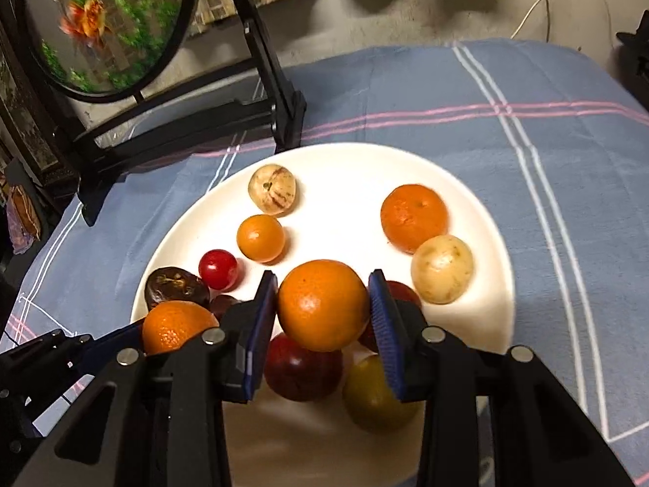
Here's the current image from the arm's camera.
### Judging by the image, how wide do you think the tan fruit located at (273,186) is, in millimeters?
41 mm

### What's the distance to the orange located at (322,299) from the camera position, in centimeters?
10.4 cm

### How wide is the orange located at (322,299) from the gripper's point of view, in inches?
1.4 in

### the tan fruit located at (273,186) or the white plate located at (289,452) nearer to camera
the white plate

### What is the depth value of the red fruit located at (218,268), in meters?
0.199 m

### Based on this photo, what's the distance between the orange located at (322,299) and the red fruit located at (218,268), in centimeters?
12.0 cm

